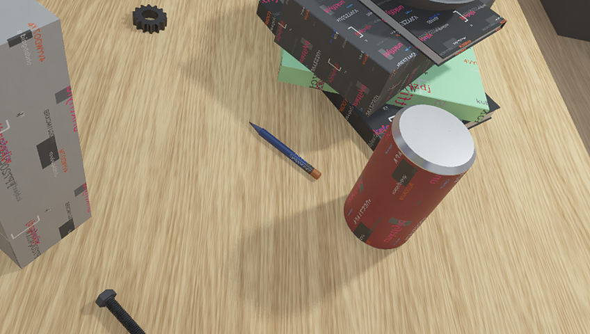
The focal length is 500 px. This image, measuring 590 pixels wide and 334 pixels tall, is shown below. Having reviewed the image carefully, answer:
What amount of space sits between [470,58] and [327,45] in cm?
20.4

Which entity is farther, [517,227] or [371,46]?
[517,227]

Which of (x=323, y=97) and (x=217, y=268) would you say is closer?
(x=217, y=268)

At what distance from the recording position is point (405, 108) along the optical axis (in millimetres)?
376

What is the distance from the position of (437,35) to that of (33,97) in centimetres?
34.6

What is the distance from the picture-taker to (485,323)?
42.1cm

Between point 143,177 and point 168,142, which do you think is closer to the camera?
point 143,177

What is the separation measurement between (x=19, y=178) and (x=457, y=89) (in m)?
0.420

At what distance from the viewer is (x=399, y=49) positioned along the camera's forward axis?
17.84 inches

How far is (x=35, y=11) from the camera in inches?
9.57

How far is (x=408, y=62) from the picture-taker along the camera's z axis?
0.451 m

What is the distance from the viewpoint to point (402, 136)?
354mm

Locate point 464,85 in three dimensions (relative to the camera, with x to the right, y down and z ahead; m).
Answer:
(0.182, -0.087, 0.538)

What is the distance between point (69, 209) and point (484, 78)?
501 millimetres

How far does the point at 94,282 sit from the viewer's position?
1.197 ft

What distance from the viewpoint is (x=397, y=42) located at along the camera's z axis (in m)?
0.459

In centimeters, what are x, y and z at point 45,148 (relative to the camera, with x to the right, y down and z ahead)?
(-14.8, -1.1, 29.7)
